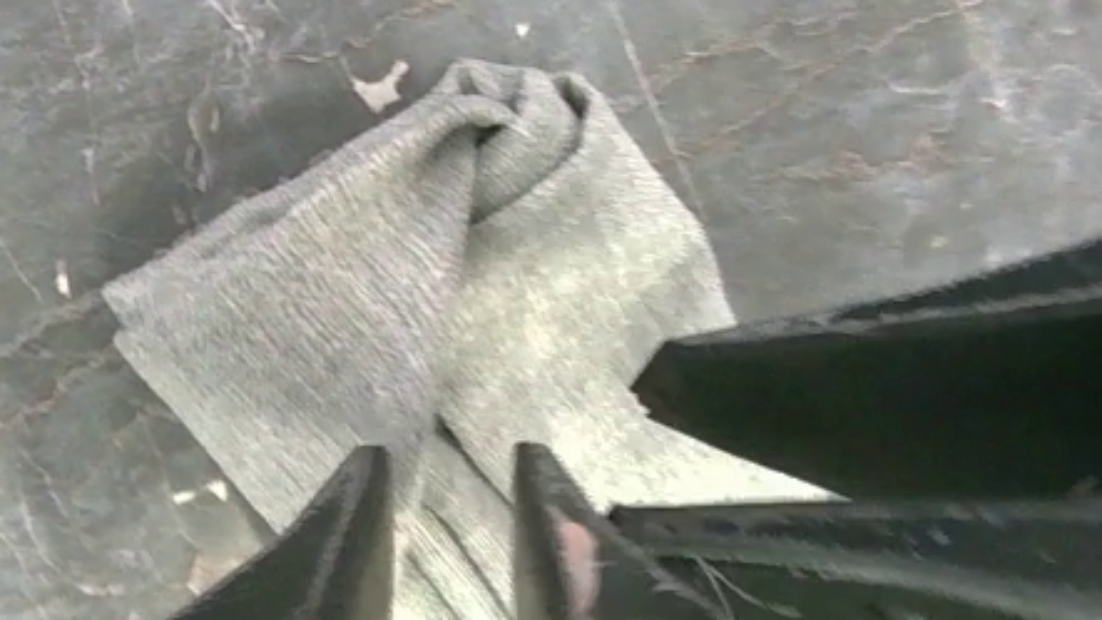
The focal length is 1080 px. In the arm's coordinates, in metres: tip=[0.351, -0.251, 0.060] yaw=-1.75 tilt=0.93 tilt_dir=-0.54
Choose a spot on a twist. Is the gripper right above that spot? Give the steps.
Twist: at (511, 135)
Going straight down, the gripper lands at: (402, 455)
Error right in the picture ~ 0.018 m
Error up in the picture ~ 0.049 m
Picture right, in the arm's axes = (cos(yaw), sin(yaw)) = (cos(-1.75), sin(-1.75)) = (-0.178, -0.984)
Picture up, in the arm's axes = (-sin(yaw), cos(yaw)) = (0.984, -0.178)
Move = error right * picture right + error up * picture up = 0.018 * (-0.178, -0.984) + 0.049 * (0.984, -0.178) = (0.045, -0.026) m
New position = tip + move = (0.351, -0.251) + (0.045, -0.026) = (0.396, -0.277) m
Distance to move = sqrt(0.045**2 + (-0.026)**2) = 0.052 m
Lined up (within 0.02 m)? 0.052 >= 0.02, so no
